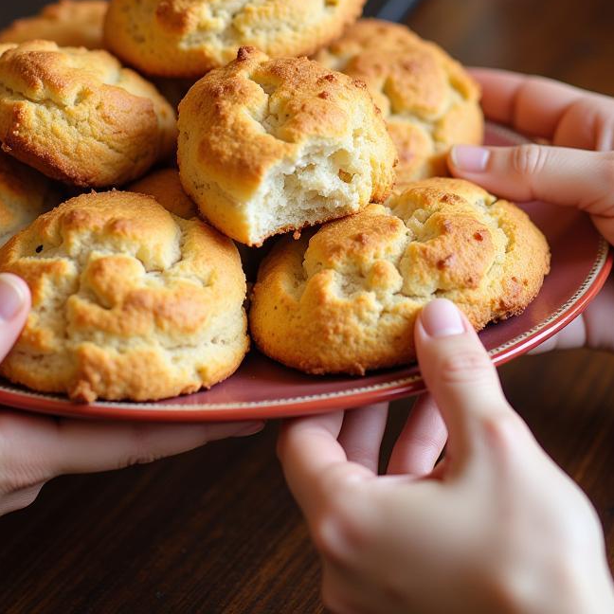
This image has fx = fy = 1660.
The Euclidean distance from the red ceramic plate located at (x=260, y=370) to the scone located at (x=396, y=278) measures 0.05 meters.
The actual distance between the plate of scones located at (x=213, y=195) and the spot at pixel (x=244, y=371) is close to 0.05 meters.
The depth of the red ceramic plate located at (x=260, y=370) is 0.49 meters.
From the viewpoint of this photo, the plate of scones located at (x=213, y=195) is 0.50 meters away.
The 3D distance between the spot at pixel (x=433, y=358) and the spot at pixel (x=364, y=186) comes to 0.06 meters.
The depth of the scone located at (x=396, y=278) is 0.49 meters.
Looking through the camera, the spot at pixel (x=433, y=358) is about 0.47 meters away.
